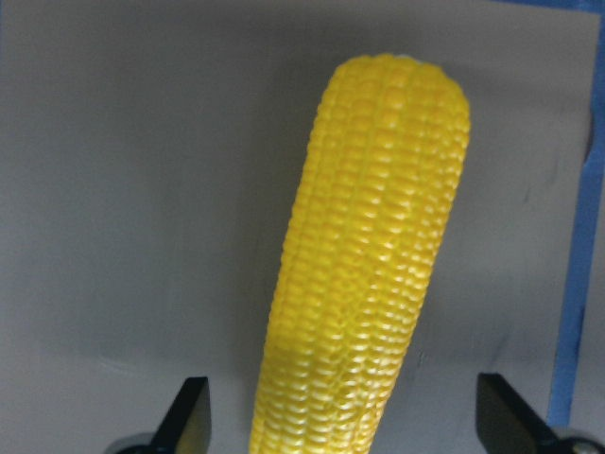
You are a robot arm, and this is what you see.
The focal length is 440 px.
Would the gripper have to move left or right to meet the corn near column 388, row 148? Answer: right
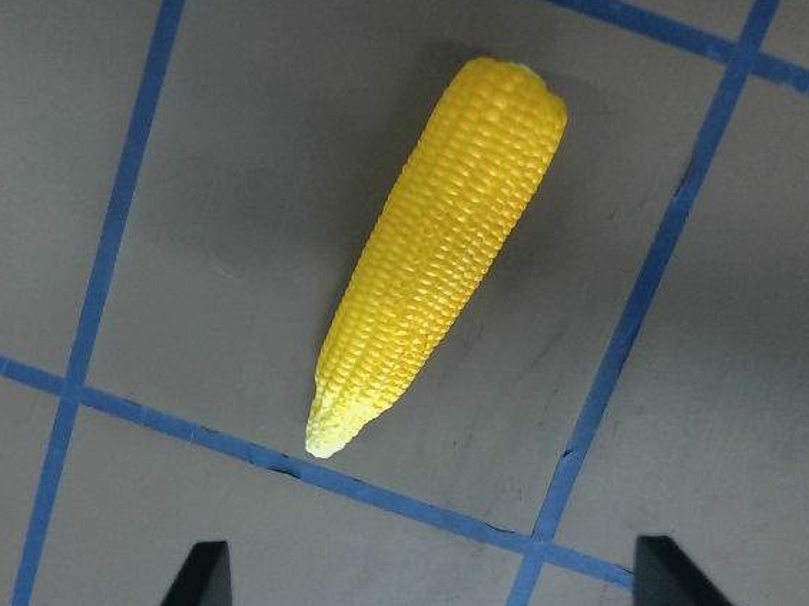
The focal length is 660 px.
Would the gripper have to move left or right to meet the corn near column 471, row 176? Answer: right
